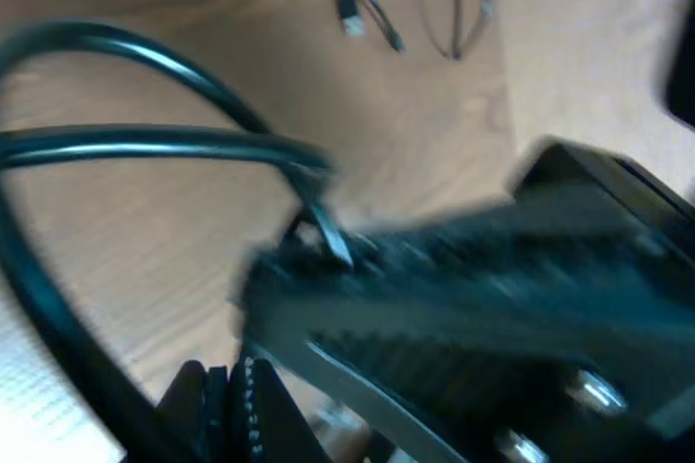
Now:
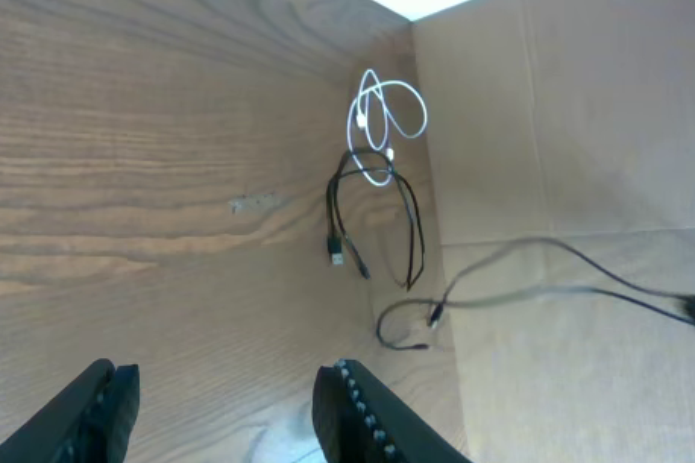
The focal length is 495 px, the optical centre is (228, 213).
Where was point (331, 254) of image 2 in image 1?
[343, 20]
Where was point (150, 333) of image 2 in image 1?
[56, 192]
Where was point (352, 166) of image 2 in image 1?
out of view
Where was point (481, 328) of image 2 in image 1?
[550, 95]
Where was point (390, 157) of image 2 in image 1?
out of view
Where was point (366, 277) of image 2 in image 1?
[398, 49]
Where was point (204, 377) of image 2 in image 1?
[168, 237]
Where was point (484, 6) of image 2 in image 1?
out of view
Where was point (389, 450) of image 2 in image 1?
on the gripper
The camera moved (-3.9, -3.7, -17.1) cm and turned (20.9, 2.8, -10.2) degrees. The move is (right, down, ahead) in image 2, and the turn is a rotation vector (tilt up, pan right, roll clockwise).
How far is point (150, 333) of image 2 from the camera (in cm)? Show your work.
Match in image 1: (56, 192)
Lens distortion: small
Without the rotation = (56, 192) rotated by (-20.9, -2.8, 10.2) degrees = (11, 343)
Shift in x = 11 - 150 = -139 px
Pixels from centre = 11 - 228 = -217 px
Depth = (focal length × move right - pixels from centre × move ahead) / shift = (495 × (-3.9) - (-217) × (-17.1)) / (-139) = (-1930.5 - 3710.7) / (-139) = -5641.2 / (-139) = 40.6 cm
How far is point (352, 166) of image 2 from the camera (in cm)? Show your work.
Match in image 1: out of view, so can't triangulate
Estimated depth ≈ 67.5 cm
